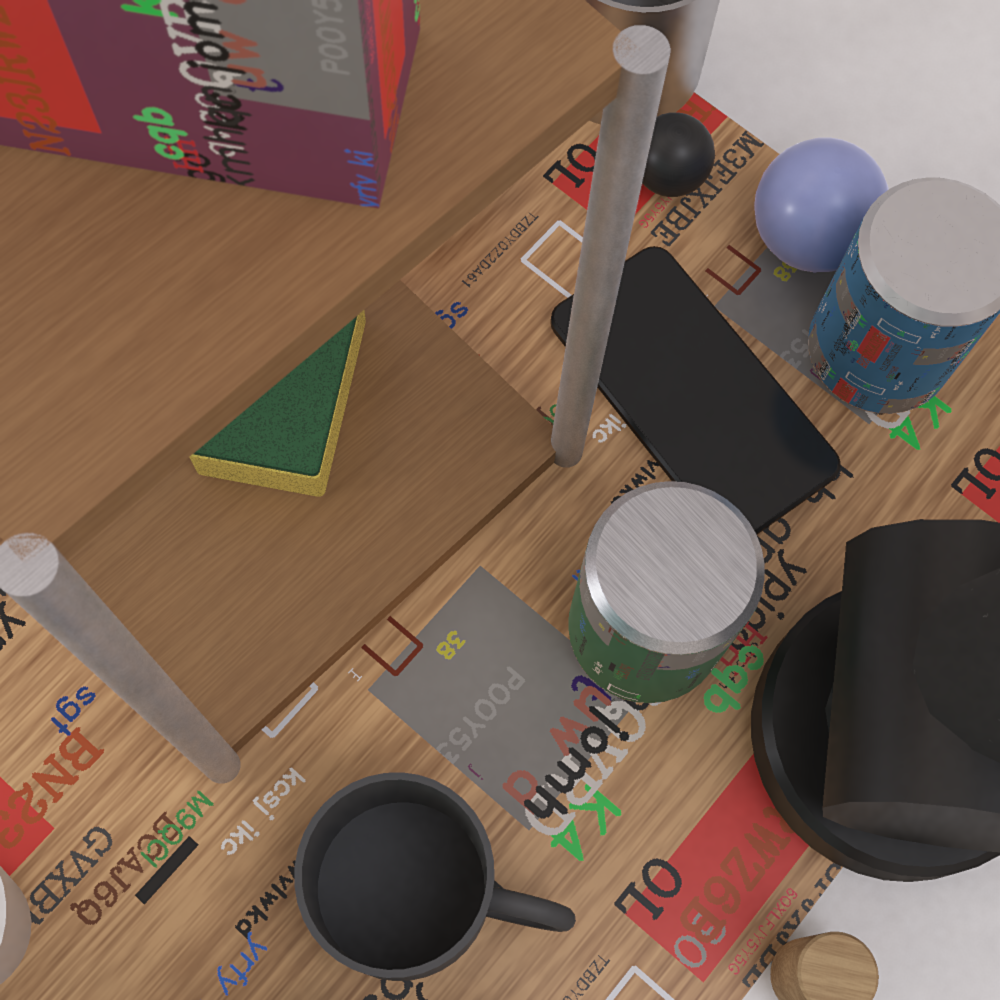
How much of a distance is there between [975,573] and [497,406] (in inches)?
10.10

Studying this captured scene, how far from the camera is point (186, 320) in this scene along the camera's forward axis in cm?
39.9

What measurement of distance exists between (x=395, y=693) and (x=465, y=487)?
104 millimetres

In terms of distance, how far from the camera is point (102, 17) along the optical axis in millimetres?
348

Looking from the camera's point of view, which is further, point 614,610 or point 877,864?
point 877,864

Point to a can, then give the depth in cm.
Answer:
(663, 590), 60.5 cm

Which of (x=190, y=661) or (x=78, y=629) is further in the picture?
(x=190, y=661)

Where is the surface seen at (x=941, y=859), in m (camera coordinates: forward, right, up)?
(0.647, 0.192, -0.156)

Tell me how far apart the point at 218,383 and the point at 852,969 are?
0.378 meters

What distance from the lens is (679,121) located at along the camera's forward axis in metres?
0.756

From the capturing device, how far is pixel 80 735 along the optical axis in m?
0.690

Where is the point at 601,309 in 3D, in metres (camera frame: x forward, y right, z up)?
(0.572, 0.039, 0.073)

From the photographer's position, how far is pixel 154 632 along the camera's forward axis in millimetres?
690

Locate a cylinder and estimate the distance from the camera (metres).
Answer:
[825, 969], 0.608 metres

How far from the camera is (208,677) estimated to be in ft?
2.245

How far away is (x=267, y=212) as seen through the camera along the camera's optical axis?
41.0cm

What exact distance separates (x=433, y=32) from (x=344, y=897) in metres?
0.394

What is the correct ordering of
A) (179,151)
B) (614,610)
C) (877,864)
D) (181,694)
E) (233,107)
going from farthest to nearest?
(877,864), (614,610), (181,694), (179,151), (233,107)

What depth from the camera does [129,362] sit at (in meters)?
0.395
